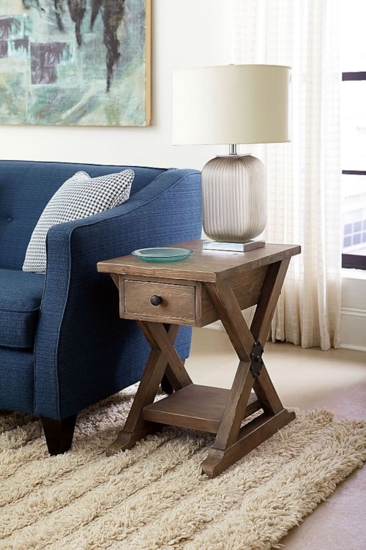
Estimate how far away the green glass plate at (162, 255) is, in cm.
236.1
